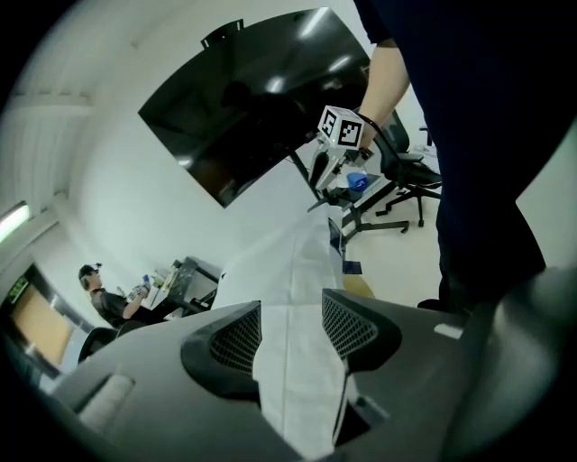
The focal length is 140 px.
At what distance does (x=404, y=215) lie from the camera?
1.062 metres

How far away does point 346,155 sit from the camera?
0.283 m

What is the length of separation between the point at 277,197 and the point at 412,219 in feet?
4.062

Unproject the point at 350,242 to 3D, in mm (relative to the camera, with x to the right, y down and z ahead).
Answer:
(571, 145, 1242)

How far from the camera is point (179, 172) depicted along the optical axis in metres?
0.874

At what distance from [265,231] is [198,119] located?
1.002 metres

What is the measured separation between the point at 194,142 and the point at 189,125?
0.081m

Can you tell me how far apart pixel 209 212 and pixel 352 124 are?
3.925 feet

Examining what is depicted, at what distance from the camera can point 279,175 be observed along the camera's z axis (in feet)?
3.515

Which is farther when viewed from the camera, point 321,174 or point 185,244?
point 185,244

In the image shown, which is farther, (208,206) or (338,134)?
(208,206)

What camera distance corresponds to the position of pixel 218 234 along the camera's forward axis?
1186mm

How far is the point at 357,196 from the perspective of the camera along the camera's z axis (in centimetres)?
71.0

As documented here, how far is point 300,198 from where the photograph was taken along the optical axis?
1205 mm

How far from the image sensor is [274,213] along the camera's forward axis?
1215 millimetres

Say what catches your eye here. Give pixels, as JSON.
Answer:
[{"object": "cloth", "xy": [297, 361]}]

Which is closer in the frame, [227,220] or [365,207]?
[227,220]

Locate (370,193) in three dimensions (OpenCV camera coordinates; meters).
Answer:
(0.857, -0.360, 1.313)
